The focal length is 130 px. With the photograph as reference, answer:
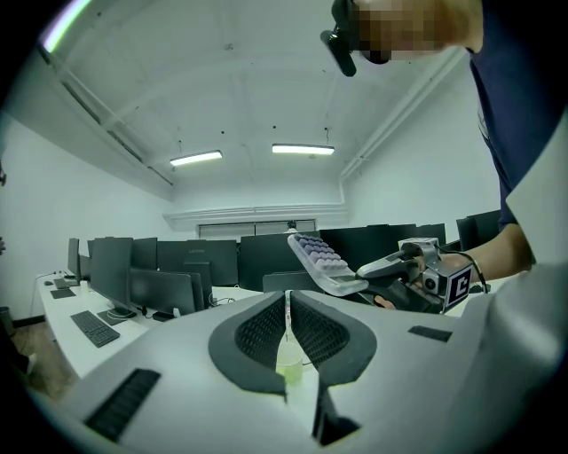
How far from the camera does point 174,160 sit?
200.3 centimetres

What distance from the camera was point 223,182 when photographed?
10.686 ft

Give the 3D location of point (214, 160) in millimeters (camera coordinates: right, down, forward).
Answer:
(-1733, -1669, 2894)

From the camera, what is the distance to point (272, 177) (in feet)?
10.913

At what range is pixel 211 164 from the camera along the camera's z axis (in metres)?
3.011

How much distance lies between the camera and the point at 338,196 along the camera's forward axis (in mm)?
3413

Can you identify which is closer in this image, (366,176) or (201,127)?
(201,127)

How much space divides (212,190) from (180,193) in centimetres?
104.0

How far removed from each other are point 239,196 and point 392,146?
11.502 feet

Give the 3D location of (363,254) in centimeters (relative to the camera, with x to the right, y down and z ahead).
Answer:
(29.6, 10.4, 45.4)

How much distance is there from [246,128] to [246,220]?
84.69 inches

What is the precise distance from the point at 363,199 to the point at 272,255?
300.9 centimetres

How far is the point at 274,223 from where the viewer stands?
3682mm

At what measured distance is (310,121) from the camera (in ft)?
7.017

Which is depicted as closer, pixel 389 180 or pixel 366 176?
pixel 389 180

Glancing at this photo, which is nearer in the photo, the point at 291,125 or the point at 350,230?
the point at 350,230

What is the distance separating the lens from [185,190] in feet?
10.474

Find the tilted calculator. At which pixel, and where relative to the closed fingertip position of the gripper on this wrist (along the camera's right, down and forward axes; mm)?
(322, 262), offset (54, 3, 98)
